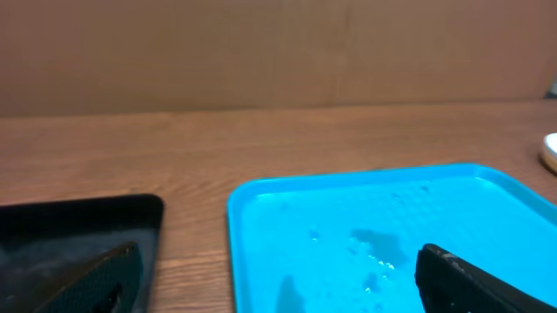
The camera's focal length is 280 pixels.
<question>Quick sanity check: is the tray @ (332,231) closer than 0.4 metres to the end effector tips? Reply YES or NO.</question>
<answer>YES</answer>
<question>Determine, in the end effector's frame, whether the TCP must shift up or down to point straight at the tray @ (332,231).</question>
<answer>down</answer>
